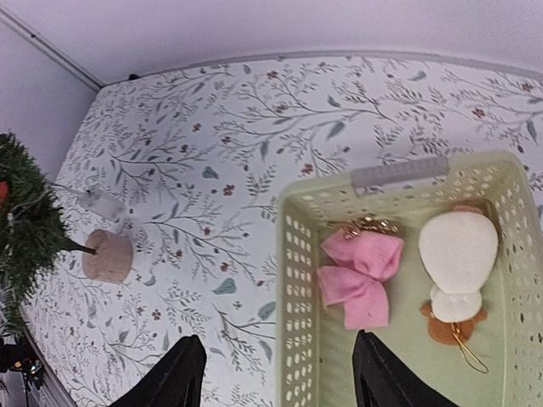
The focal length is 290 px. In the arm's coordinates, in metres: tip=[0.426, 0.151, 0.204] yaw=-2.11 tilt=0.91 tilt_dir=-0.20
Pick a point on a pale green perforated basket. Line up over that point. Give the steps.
Pale green perforated basket: pixel (316, 345)
Going straight down, the gripper lands at: (351, 327)
Gap right in the picture ≈ -0.039 m
Gap up in the picture ≈ -0.017 m
Picture right, in the arm's axes = (cos(yaw), sin(yaw)) = (cos(-2.11), sin(-2.11)) = (-0.513, -0.858)
Picture up, in the arm's axes = (-sin(yaw), cos(yaw)) = (0.858, -0.513)
Move = gap right × picture right + gap up × picture up = -0.039 × (-0.513, -0.858) + (-0.017) × (0.858, -0.513) = (0.005, 0.042) m
Target = tip + move = (0.426, 0.151) + (0.005, 0.042) = (0.431, 0.193) m
Distance to move = √(0.005² + 0.042²) = 0.042 m
Already lined up (within 0.02 m)? 0.042 ≥ 0.02, so no
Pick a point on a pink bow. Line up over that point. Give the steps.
Pink bow: pixel (366, 259)
Going straight down, the gripper lands at: (351, 327)
Gap right in the picture ≈ 0.019 m
Gap up in the picture ≈ 0.062 m
Picture right, in the arm's axes = (cos(yaw), sin(yaw)) = (cos(-2.11), sin(-2.11)) = (-0.513, -0.858)
Picture up, in the arm's axes = (-sin(yaw), cos(yaw)) = (0.858, -0.513)
Move = gap right × picture right + gap up × picture up = 0.019 × (-0.513, -0.858) + 0.062 × (0.858, -0.513) = (0.043, -0.048) m
Target = tip + move = (0.426, 0.151) + (0.043, -0.048) = (0.469, 0.103) m
Distance to move = √(0.043² + (-0.048)²) = 0.064 m
Already lined up (within 0.02 m)? 0.064 ≥ 0.02, so no
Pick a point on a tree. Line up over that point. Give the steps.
Tree: pixel (32, 226)
Going straight down, the gripper lands at: (351, 327)
Gap right in the picture ≈ -0.262 m
Gap up in the picture ≈ 0.079 m
Picture right, in the arm's axes = (cos(yaw), sin(yaw)) = (cos(-2.11), sin(-2.11)) = (-0.513, -0.858)
Picture up, in the arm's axes = (-sin(yaw), cos(yaw)) = (0.858, -0.513)
Move = gap right × picture right + gap up × picture up = -0.262 × (-0.513, -0.858) + 0.079 × (0.858, -0.513) = (0.202, 0.184) m
Target = tip + move = (0.426, 0.151) + (0.202, 0.184) = (0.628, 0.335) m
Distance to move = √(0.202² + 0.184²) = 0.273 m
Already lined up (within 0.02 m)? 0.273 ≥ 0.02, so no
